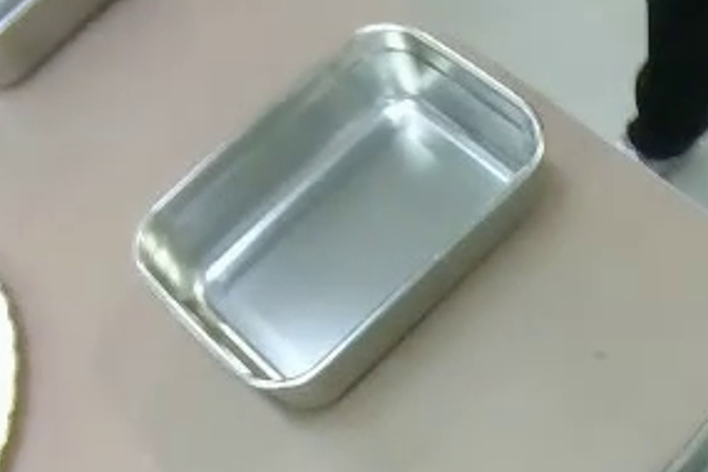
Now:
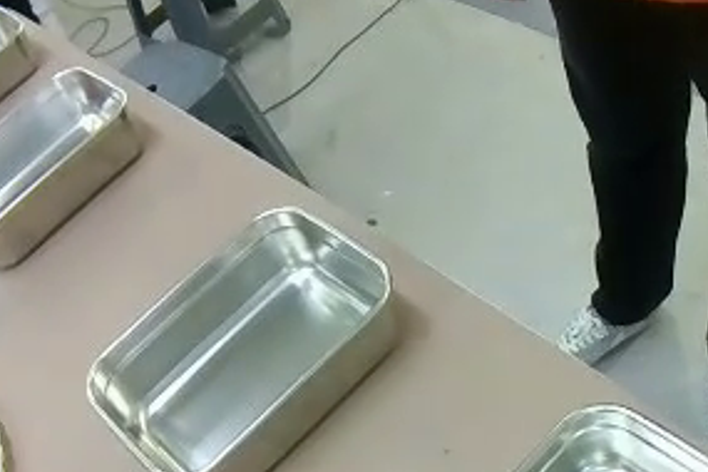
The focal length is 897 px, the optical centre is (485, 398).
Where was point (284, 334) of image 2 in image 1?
[378, 183]
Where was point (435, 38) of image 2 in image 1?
out of view
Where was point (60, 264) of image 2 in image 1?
[77, 83]
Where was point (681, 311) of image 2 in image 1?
out of view
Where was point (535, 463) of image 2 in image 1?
out of view
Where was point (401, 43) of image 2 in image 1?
out of view
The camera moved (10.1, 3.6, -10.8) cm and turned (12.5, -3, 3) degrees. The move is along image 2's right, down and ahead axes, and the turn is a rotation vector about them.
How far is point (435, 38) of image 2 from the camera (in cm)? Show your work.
Same point in image 1: out of view, so can't triangulate
Depth ≈ 221.9 cm
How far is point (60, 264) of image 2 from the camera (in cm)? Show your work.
Same point in image 1: (77, 83)
Lens distortion: too large to triangulate
Depth ≈ 66.9 cm
